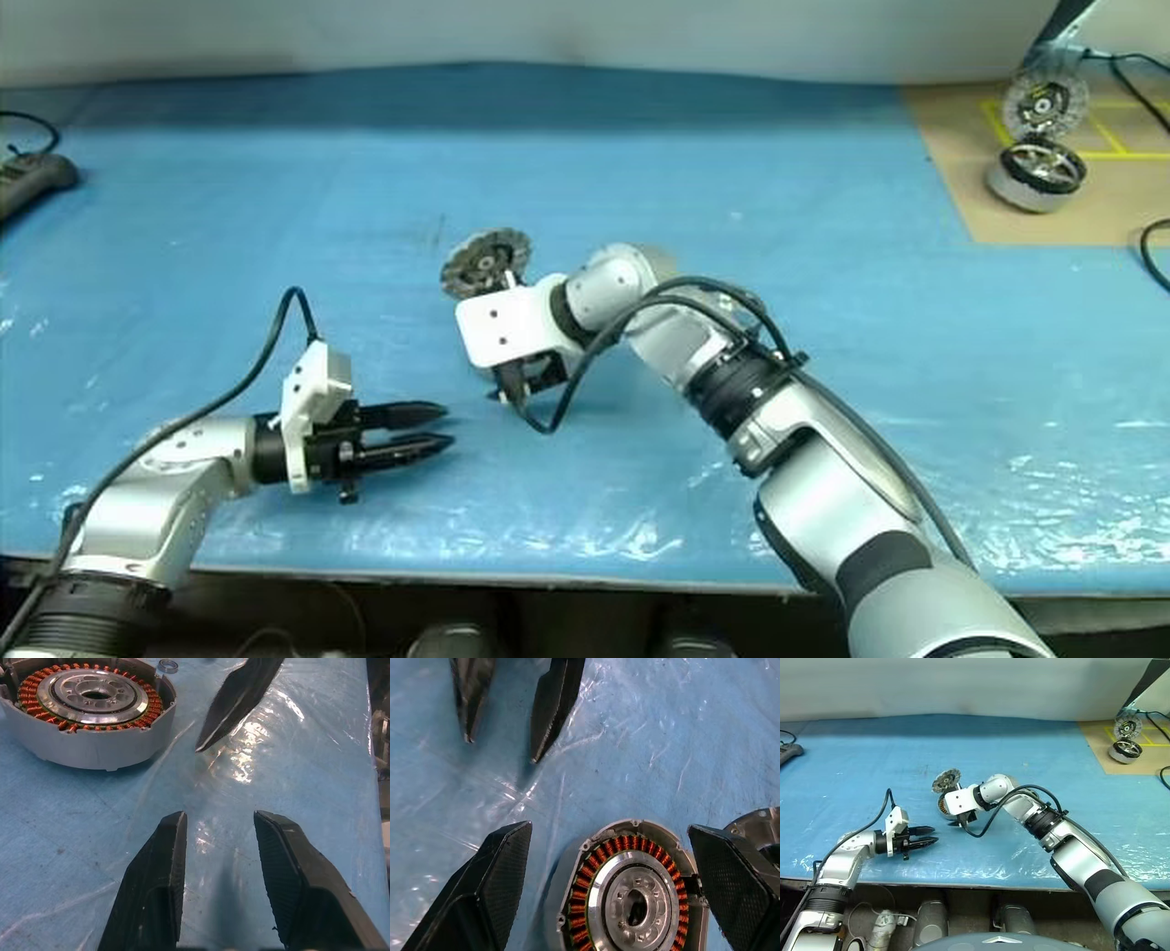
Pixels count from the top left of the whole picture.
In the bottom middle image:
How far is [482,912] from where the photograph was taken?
6.0 centimetres

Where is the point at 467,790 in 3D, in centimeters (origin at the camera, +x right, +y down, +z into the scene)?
(-6.2, -0.9, 12.9)

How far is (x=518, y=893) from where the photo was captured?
0.283ft

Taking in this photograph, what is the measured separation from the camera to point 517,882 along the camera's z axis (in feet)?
0.278

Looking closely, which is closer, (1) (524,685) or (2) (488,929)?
(2) (488,929)

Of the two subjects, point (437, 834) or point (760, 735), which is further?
point (760, 735)

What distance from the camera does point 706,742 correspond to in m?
0.244

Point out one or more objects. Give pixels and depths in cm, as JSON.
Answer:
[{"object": "lid", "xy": [758, 826], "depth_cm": 11.4}]

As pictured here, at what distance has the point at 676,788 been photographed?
0.204 metres

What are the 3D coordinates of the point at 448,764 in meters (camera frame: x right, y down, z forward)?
(-0.072, -0.022, 0.128)

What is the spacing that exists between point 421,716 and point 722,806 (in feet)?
0.807

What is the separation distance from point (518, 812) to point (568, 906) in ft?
0.191

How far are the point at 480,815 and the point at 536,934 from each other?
2.72 inches

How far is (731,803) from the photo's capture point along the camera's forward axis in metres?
0.235

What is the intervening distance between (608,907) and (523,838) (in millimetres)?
58

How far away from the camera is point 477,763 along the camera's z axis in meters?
0.135

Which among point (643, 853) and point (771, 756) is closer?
point (643, 853)

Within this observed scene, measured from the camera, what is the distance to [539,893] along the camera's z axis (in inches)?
5.16
